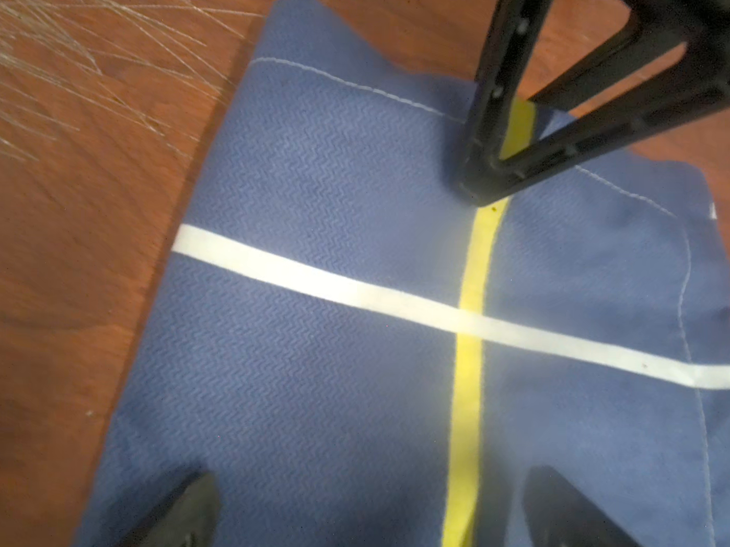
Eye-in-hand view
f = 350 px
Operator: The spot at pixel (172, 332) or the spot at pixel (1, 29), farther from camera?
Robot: the spot at pixel (1, 29)
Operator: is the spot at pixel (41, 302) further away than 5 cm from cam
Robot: yep
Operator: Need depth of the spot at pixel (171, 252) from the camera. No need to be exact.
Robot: 12 cm
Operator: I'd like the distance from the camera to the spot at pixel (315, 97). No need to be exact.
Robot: 13 cm
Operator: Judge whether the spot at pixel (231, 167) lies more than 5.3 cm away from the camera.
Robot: yep
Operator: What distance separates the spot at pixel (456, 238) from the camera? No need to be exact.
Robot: 13 cm
